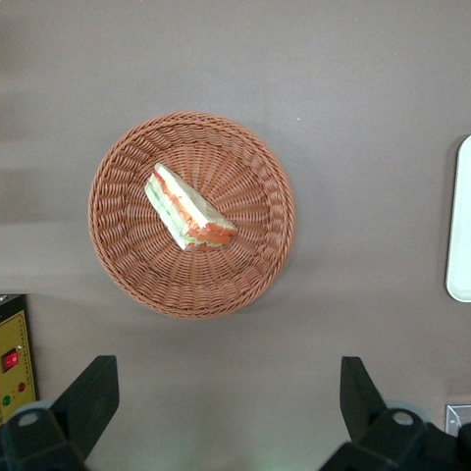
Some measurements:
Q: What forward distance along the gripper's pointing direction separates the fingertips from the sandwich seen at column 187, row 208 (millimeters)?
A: 331 millimeters
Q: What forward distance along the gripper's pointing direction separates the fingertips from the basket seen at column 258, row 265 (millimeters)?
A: 410 millimeters
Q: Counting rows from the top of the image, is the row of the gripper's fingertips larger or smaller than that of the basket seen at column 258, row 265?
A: Larger
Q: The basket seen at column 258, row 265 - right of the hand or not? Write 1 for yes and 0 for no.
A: 1
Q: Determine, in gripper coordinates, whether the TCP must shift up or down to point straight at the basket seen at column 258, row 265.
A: Down
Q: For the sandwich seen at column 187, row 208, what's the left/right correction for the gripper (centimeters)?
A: Left 8 centimeters
